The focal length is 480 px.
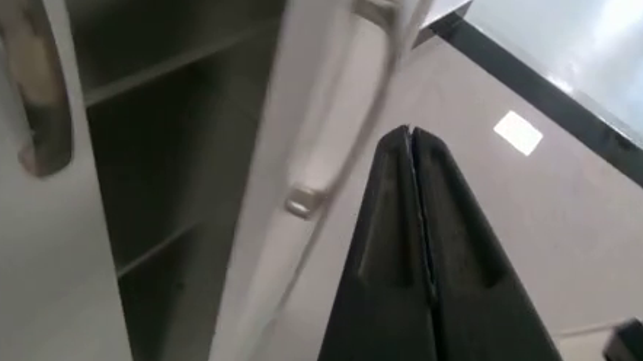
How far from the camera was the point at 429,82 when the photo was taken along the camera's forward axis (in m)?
1.282

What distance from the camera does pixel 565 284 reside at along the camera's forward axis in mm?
990

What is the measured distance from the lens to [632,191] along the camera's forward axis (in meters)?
1.224

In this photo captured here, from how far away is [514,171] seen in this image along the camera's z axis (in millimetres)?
1158

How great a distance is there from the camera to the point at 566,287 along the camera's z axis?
3.236 ft

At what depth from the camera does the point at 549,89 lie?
4.644 ft

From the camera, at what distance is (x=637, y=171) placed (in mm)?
1291

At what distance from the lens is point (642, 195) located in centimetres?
122.2

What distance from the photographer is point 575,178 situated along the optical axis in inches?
47.20
